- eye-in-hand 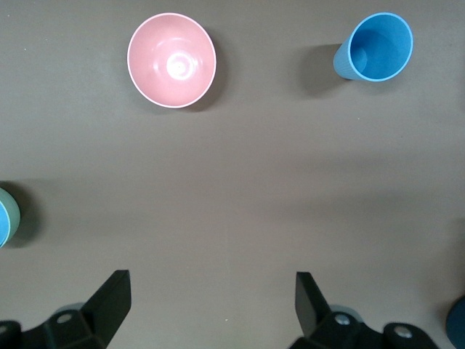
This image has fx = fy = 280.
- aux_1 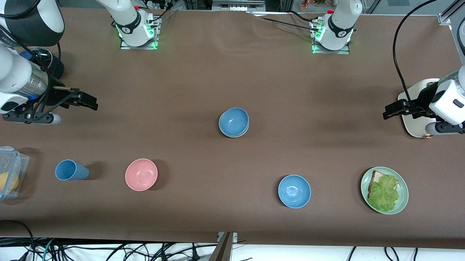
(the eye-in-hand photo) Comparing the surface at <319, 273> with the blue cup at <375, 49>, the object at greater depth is the surface at <319, 273>.
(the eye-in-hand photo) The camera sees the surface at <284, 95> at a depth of 47.8 cm.
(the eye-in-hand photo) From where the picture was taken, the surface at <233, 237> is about 53.9 cm away.
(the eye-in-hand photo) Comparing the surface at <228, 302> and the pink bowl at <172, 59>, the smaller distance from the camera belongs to the pink bowl at <172, 59>.
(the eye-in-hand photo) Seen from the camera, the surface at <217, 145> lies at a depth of 50.1 cm.
